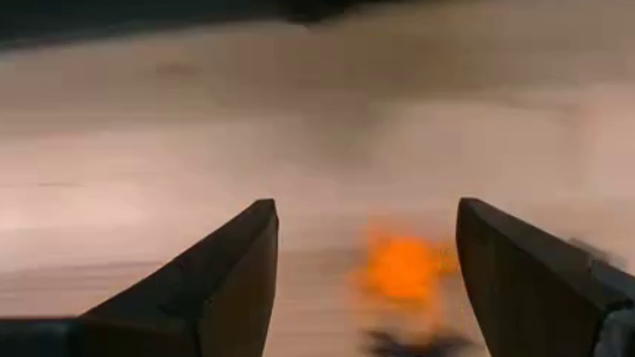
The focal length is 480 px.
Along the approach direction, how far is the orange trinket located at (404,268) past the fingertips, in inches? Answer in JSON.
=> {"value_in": 0.3}
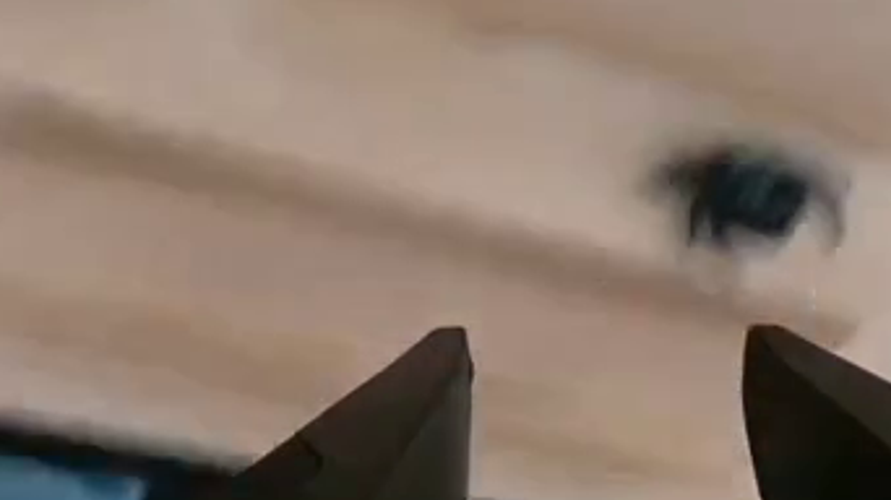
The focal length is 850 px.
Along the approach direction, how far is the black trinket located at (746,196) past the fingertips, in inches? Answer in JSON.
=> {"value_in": 1.2}
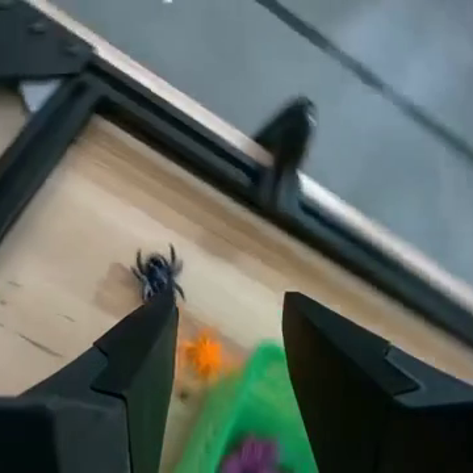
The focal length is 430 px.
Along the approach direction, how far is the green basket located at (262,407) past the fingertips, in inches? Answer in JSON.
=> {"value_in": 2.9}
